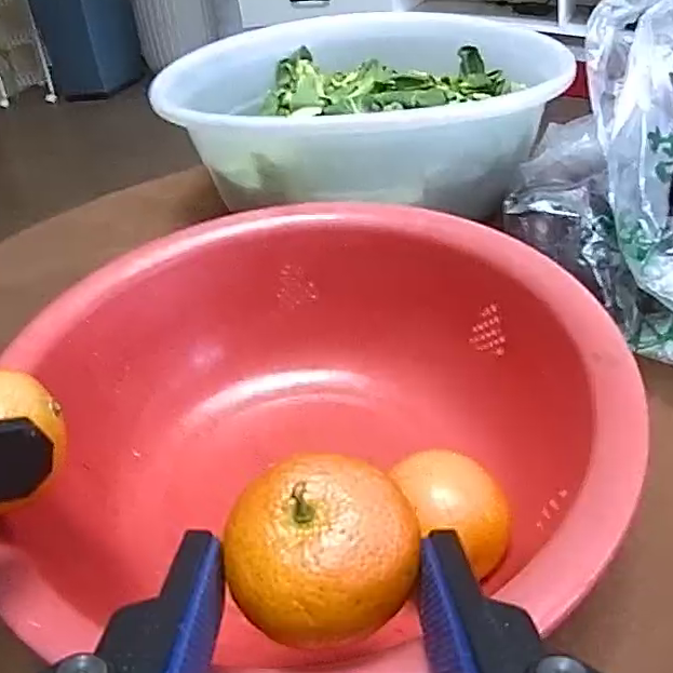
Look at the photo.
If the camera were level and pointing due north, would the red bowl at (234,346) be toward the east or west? west
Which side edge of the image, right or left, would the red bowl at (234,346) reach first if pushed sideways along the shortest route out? left
